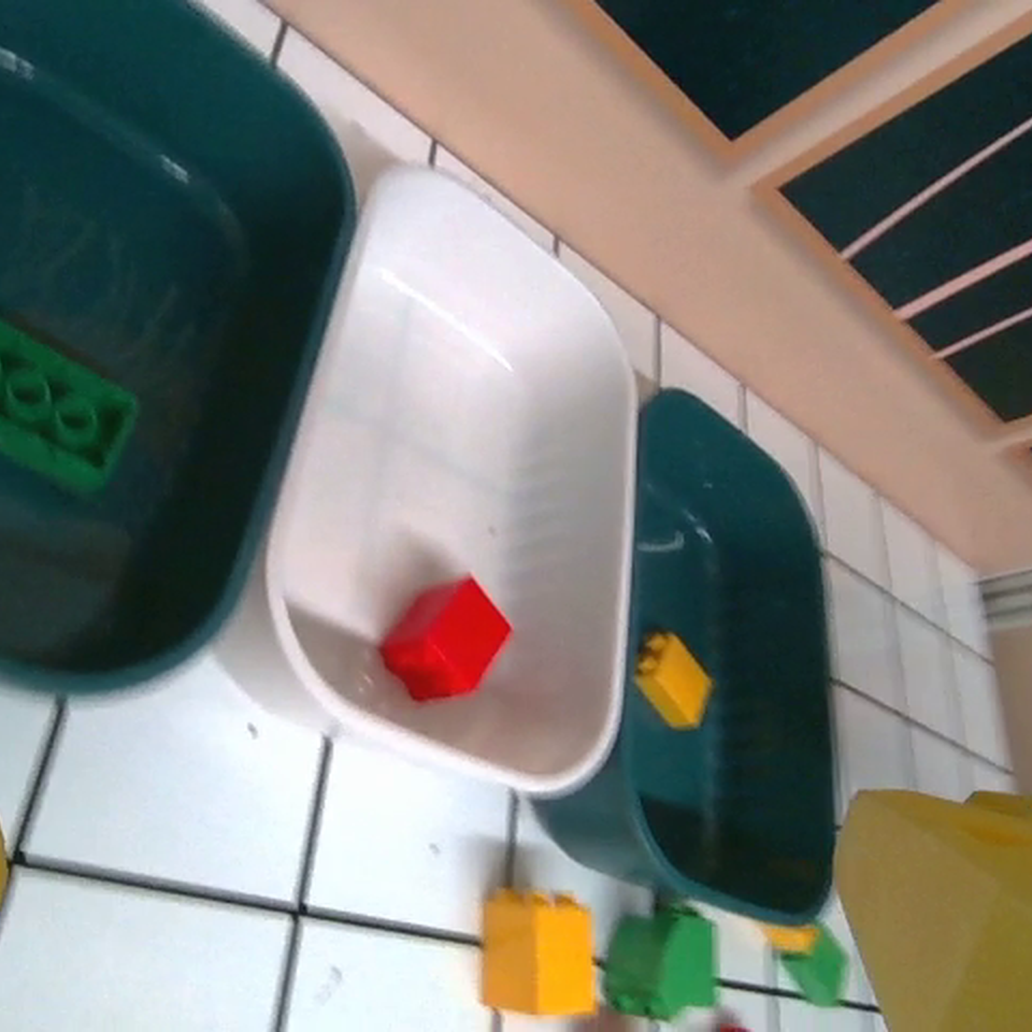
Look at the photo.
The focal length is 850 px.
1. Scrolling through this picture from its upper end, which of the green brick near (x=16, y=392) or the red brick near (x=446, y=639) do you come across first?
the green brick
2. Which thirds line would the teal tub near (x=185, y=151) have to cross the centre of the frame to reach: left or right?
right
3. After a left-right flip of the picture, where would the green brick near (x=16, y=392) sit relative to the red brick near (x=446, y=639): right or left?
right
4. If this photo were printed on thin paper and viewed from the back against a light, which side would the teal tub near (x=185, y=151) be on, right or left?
right
